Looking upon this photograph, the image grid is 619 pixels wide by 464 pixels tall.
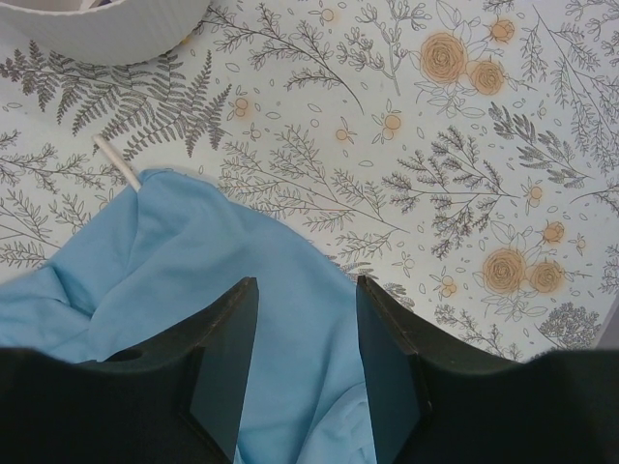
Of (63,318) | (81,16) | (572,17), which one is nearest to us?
(81,16)

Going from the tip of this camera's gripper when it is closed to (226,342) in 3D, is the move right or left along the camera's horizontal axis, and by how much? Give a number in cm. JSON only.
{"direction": "left", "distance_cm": 1.9}

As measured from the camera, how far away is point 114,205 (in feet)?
0.884

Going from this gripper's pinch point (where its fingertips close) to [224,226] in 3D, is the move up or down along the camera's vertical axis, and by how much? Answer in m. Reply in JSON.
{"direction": "up", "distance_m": 0.026}

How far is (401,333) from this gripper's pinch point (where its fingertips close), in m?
0.065

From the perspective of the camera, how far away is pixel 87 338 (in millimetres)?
262

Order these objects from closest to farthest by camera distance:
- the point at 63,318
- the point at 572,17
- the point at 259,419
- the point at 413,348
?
the point at 413,348 → the point at 63,318 → the point at 259,419 → the point at 572,17

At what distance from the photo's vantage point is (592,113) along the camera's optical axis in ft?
1.047

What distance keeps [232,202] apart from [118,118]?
0.101 m

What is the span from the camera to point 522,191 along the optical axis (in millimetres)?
316

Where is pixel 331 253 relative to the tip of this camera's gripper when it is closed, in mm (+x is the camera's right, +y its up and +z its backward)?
(18, 5, -150)

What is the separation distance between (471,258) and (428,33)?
183 mm

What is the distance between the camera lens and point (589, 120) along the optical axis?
31.9 centimetres

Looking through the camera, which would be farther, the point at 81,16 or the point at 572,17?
the point at 572,17

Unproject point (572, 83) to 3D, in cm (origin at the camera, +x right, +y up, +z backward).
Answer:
(22.0, 12.8, -31.5)

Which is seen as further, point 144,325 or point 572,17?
point 572,17

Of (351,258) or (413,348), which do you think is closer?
(413,348)

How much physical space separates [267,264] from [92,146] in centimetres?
15.1

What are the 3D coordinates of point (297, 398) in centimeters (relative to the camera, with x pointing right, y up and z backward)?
(-1.0, -12.4, -28.9)

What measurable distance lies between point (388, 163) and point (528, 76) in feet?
0.458

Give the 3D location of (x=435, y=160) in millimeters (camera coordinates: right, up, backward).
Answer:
(101, 60, -304)

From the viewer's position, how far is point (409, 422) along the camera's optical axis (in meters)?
0.070

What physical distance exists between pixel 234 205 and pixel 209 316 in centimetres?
18.0

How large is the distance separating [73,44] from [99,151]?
0.080 meters

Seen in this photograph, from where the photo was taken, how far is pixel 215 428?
84 millimetres

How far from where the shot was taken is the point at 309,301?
0.290m

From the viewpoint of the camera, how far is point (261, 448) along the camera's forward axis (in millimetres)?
285
